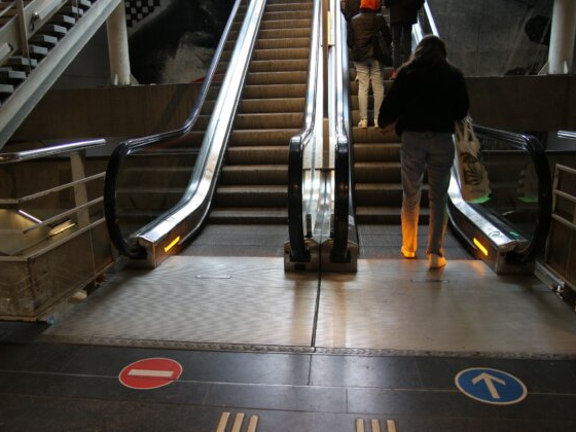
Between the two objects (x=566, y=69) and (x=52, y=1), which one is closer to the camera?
(x=52, y=1)

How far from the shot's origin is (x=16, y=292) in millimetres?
2744

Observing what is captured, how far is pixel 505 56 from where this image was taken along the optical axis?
35.1ft

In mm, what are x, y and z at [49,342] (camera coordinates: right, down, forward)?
(-1293, 684, 2691)

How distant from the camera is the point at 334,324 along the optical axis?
2841mm

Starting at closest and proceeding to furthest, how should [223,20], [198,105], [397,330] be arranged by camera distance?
[397,330] < [198,105] < [223,20]

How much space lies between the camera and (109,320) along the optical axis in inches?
115

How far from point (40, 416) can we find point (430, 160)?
2.75 meters

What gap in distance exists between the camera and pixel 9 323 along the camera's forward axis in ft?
9.63

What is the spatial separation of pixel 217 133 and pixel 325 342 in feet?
12.5

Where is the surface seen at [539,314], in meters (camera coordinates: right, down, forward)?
(1.47, 0.57, 2.95)

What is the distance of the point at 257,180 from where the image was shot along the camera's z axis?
569cm

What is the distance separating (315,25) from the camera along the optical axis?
7407mm

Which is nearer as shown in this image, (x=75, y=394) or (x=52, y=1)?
(x=75, y=394)

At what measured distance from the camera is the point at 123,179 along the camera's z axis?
3.88m

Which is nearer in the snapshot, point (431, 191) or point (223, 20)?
point (431, 191)

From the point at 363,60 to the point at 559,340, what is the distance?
3909 mm

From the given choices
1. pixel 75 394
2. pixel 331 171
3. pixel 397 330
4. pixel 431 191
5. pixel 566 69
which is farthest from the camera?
pixel 566 69

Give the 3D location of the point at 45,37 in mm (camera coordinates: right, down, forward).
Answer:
(-3075, -2265, 6287)

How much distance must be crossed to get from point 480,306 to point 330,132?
101 inches

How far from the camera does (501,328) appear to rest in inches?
109

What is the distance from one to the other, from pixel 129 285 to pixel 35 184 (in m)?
6.55

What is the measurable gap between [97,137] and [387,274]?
22.9ft
